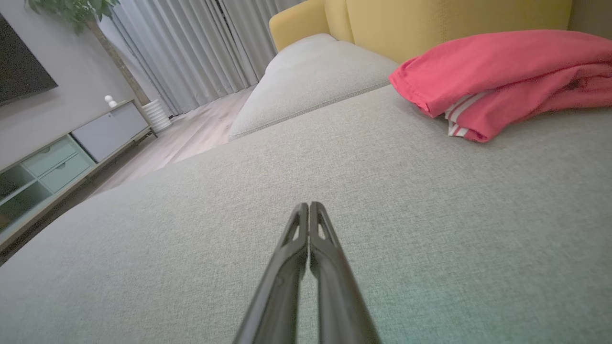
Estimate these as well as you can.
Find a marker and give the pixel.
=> I can't see the marker here.
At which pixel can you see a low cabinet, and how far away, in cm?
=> (58, 153), 173.0 centimetres
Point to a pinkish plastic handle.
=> I'd need a view that shows the pinkish plastic handle, and this one doesn't.
